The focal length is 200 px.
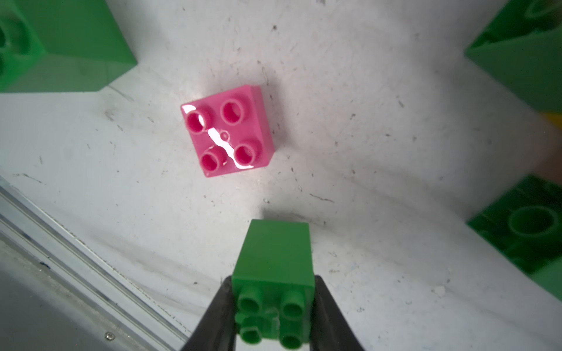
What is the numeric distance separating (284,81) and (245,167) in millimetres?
40

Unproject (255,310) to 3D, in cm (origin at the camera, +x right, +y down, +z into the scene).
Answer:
(-0.7, 4.6, 7.2)

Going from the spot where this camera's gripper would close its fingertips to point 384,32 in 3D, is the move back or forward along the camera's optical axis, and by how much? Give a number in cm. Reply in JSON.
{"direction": "back", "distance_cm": 1.9}

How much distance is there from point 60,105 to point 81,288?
16.1 centimetres

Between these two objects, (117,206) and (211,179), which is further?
(117,206)

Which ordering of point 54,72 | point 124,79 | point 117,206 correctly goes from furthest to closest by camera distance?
point 117,206 > point 124,79 > point 54,72

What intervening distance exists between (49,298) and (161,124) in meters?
0.226

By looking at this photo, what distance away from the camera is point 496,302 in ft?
0.364

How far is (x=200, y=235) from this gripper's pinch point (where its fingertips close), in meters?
0.061

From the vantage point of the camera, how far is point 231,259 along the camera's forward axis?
133mm

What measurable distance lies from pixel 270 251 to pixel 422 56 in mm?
96

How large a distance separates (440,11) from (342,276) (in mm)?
126

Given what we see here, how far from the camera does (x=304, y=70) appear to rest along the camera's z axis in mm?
85

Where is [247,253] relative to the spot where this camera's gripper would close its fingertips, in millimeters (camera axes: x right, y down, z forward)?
(-12, -19, -8)

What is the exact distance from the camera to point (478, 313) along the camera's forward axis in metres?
0.116

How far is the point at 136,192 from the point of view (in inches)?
4.94

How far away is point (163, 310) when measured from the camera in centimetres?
17.0

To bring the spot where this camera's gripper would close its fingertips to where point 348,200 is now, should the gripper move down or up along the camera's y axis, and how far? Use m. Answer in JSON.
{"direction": "up", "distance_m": 0.038}

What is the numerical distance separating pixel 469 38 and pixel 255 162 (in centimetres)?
9.1

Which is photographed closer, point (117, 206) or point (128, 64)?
point (128, 64)

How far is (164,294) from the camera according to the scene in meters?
0.160

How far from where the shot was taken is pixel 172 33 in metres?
0.089

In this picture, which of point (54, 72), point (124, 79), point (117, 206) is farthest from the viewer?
point (117, 206)

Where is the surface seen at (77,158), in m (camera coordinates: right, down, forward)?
(-0.124, -0.010, 0.124)

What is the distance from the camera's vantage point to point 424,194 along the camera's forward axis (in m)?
0.096

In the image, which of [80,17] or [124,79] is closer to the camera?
[80,17]

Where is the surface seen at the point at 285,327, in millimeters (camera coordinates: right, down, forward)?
(4, 51, 70)
